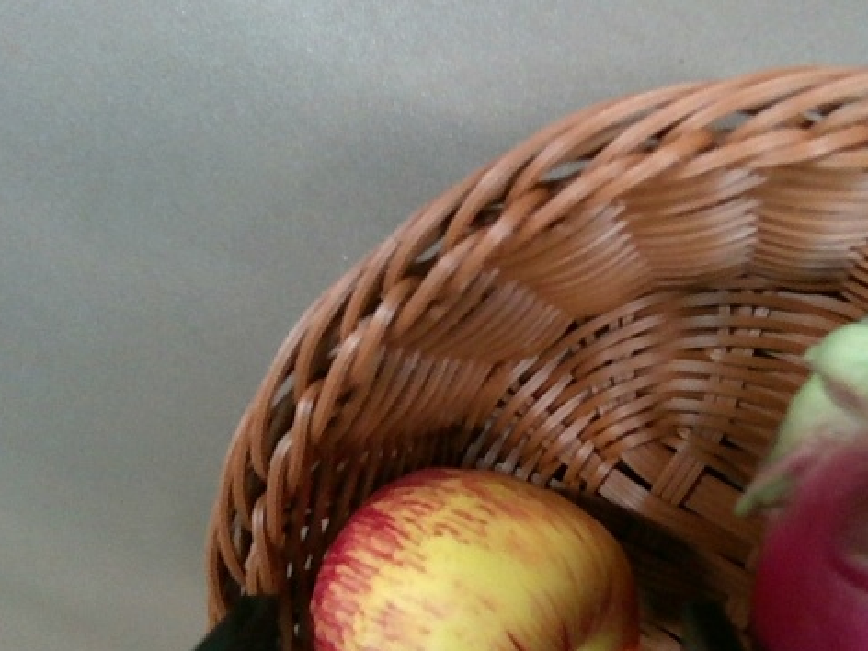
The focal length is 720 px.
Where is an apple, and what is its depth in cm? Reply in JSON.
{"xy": [477, 607], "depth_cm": 12.7}
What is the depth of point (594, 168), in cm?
11.8
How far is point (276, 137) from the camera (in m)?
0.20
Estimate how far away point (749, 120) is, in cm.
11.6
